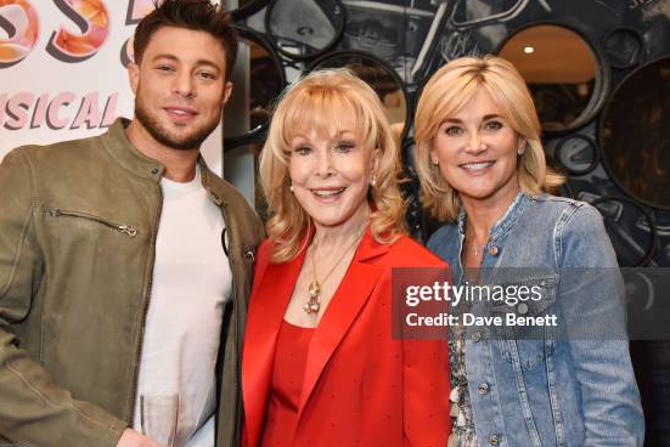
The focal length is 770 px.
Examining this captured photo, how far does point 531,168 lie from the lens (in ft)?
7.46

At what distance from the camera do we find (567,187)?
3.32 meters

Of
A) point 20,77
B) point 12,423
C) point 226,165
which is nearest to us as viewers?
point 12,423

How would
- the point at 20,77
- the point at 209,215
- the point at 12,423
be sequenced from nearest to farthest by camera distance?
the point at 12,423 → the point at 209,215 → the point at 20,77

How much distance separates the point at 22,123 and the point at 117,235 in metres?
1.01

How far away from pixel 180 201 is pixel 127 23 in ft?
3.16

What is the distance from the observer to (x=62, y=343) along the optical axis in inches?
85.2

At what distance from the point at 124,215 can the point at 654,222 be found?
2.24m

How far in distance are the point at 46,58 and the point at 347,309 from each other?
5.60ft

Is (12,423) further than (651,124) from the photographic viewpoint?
No

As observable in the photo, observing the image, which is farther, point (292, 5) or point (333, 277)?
point (292, 5)

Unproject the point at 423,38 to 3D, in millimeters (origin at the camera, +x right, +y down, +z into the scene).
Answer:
(392, -820, 3407)

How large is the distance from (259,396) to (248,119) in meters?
1.68

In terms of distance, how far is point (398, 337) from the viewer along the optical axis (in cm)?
204

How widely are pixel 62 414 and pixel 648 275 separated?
96.0 inches

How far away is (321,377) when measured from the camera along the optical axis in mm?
2032

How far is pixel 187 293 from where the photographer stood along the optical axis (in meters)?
2.31

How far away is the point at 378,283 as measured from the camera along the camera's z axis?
2094mm

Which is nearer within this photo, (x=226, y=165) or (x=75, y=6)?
(x=75, y=6)

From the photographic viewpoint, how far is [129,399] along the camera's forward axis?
2.19m

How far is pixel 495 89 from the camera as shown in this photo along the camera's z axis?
86.6 inches

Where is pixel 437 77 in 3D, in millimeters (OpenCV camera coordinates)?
(305, -438, 2304)

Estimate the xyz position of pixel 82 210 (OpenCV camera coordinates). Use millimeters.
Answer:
(-729, -37, 2209)
